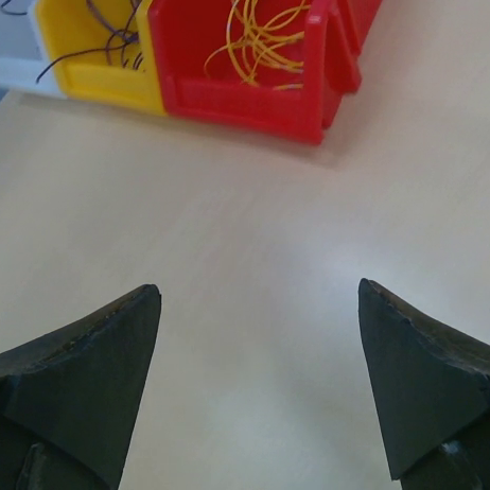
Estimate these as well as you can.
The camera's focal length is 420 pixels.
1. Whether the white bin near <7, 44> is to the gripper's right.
no
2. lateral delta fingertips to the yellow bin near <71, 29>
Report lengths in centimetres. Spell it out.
left seventeen centimetres
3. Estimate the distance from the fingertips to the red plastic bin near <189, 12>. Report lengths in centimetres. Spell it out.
twenty-three centimetres
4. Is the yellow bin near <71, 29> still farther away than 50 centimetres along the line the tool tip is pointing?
no
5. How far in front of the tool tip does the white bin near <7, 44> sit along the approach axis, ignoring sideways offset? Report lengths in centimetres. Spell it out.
thirty-five centimetres
